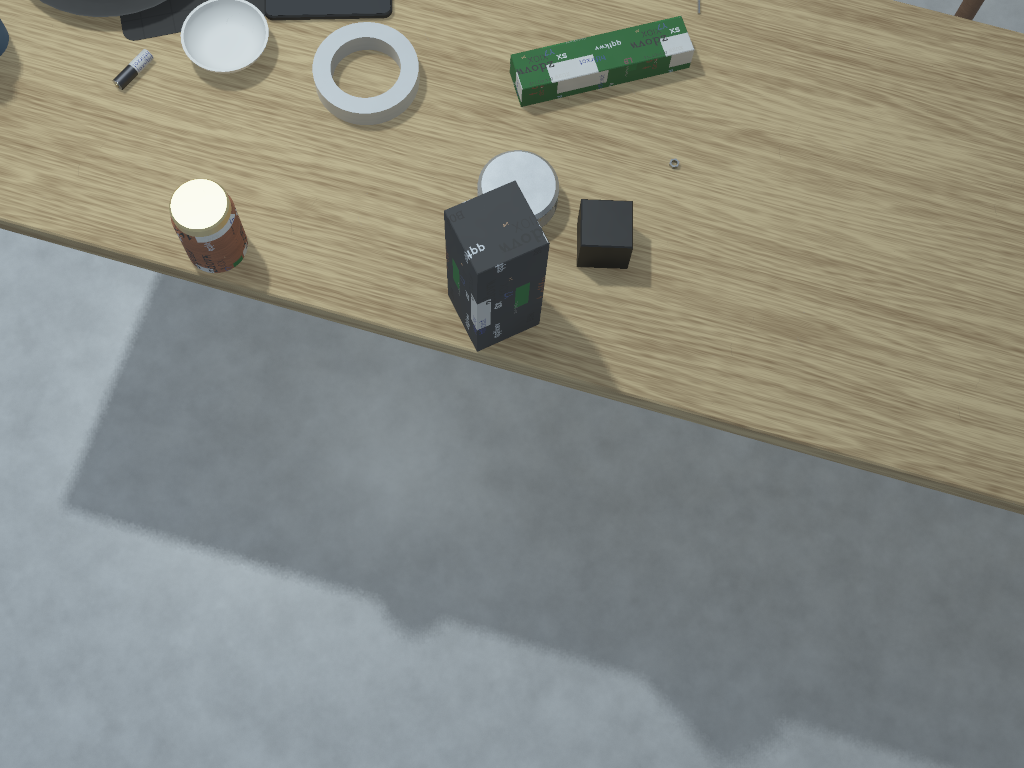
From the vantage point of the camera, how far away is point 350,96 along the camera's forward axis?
1356mm

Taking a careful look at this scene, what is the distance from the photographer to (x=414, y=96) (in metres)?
1.38

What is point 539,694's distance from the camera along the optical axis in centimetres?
177.7

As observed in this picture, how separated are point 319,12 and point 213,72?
0.14 meters

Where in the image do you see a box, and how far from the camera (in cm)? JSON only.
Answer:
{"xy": [601, 61], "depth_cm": 136.4}

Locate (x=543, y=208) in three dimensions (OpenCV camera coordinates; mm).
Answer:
(32, -181, 1306)

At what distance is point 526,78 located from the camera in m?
1.35

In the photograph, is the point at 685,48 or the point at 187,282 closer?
the point at 685,48

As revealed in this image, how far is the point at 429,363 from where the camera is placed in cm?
193.3

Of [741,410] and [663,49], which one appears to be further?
[663,49]

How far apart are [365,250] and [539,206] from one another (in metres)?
0.19

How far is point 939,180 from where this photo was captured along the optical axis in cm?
136.9

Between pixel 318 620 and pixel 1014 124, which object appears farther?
pixel 318 620

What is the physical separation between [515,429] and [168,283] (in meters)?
0.58

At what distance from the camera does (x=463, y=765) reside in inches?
68.64

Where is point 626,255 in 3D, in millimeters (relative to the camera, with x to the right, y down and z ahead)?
(117, -131, 1292)

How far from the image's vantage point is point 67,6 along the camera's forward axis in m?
1.39

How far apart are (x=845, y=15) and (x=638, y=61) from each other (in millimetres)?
260
